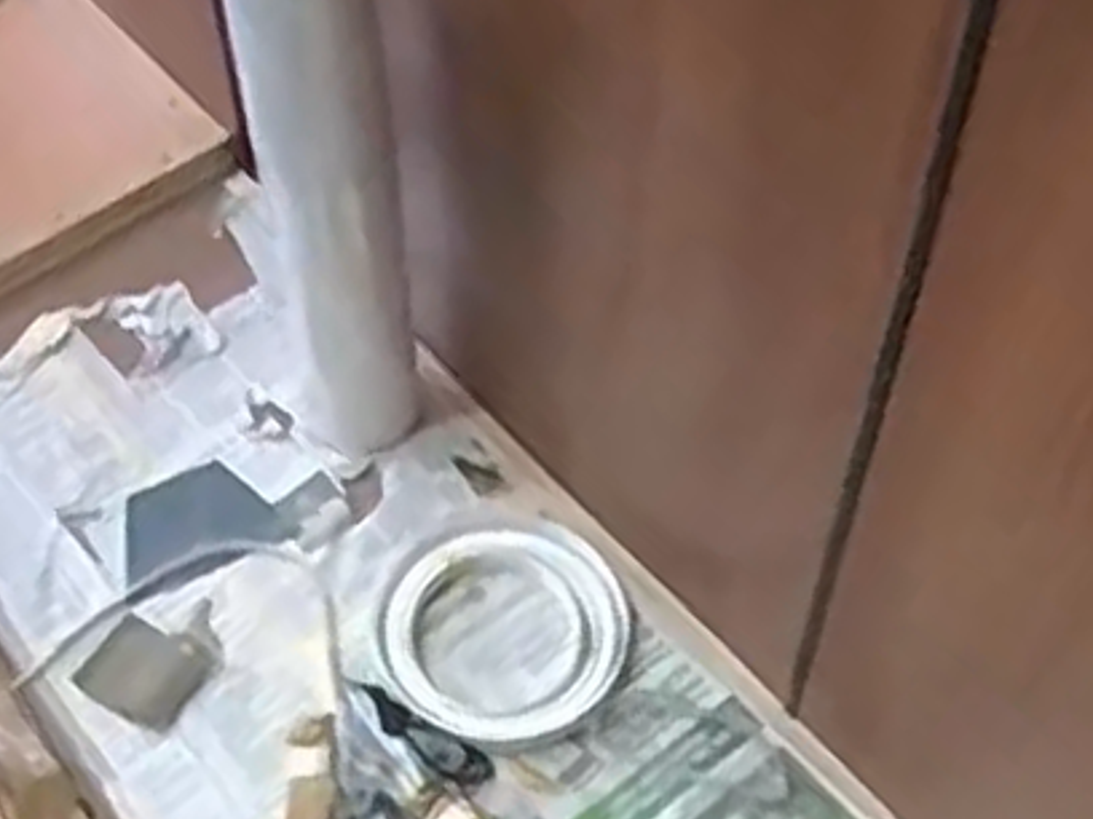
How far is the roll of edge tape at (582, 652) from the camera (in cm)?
116.9
